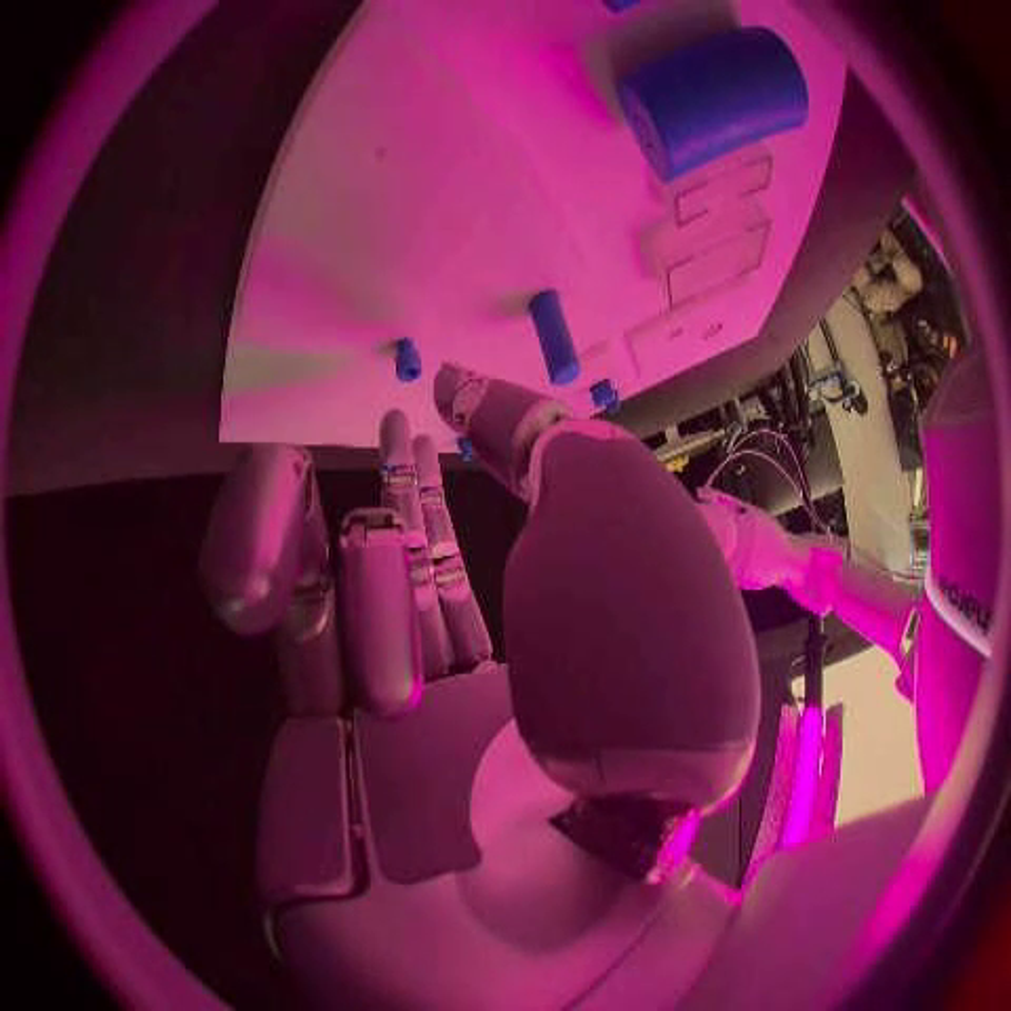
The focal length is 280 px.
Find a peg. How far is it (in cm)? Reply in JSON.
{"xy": [552, 331], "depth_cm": 12.4}
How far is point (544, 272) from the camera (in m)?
0.12
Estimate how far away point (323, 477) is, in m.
0.28
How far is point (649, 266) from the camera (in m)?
0.13
